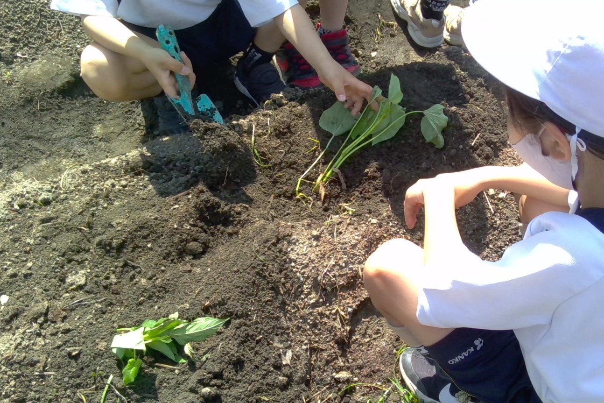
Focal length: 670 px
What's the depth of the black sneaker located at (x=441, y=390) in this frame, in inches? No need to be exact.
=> 41
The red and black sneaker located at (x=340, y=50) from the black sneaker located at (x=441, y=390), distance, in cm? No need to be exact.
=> 77
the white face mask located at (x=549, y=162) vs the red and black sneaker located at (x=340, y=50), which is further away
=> red and black sneaker
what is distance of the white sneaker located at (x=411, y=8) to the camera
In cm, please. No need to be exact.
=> 158
